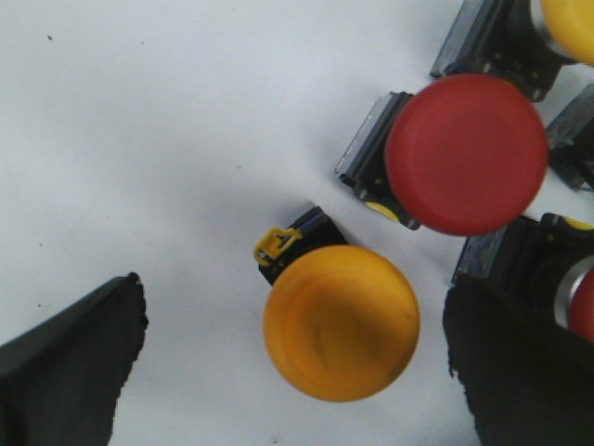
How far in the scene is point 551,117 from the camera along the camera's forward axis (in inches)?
7.35

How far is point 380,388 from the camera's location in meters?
0.113

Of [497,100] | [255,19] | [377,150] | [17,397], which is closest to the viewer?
[17,397]

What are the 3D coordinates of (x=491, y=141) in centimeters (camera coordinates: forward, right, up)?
(10.8, 4.6, 1.4)

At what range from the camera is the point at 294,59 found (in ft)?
0.577

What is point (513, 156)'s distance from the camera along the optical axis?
0.109 metres

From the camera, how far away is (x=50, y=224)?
0.175 meters

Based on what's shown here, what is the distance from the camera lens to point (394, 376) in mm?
113

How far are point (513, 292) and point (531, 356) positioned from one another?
0.261 feet

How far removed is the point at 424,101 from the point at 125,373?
0.090 meters

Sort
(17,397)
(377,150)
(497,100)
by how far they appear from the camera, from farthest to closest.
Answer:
1. (377,150)
2. (497,100)
3. (17,397)

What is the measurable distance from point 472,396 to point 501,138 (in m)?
0.058

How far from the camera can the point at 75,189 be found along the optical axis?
0.572 feet

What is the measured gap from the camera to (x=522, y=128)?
0.356ft

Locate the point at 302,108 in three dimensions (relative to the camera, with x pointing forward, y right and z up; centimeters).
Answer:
(17.8, 0.2, 3.7)

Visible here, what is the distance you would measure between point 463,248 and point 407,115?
0.098 metres

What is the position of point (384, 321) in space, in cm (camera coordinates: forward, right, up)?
(11.1, 2.1, -2.9)

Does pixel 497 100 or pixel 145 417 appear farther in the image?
pixel 145 417

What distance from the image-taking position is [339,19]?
0.176 m

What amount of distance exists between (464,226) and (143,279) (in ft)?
0.409

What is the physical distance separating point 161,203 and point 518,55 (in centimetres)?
13.4

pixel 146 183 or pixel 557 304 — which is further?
pixel 146 183

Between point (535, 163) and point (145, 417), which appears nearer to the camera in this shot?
point (535, 163)
